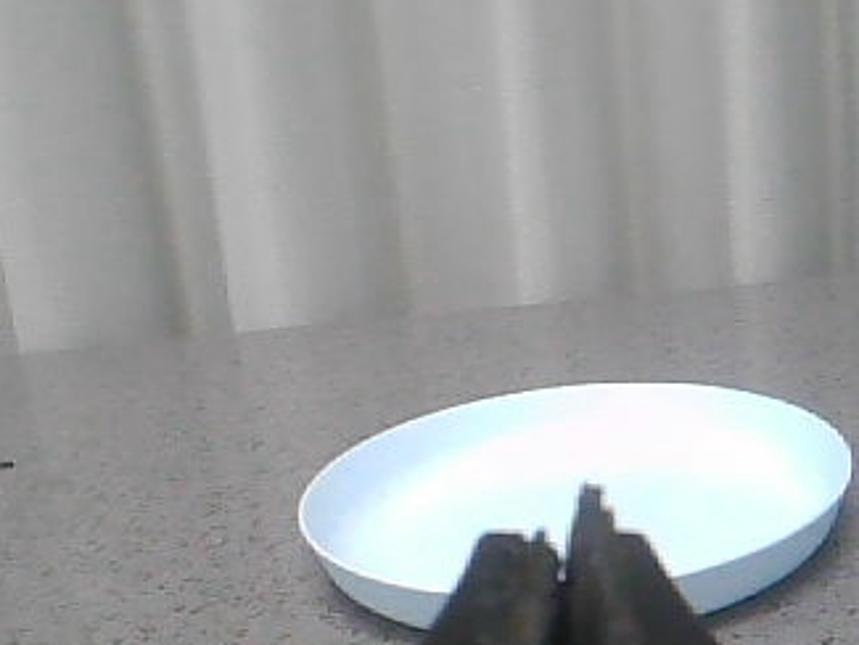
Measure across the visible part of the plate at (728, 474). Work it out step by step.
Physical span ≈ 17.6 cm
Edges: (299, 514), (843, 489)
Span in the image = √((843 - 299)² + (514 - 489)²) = 545 px
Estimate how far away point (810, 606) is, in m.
0.371
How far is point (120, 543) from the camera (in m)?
0.470
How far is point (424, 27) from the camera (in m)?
0.730
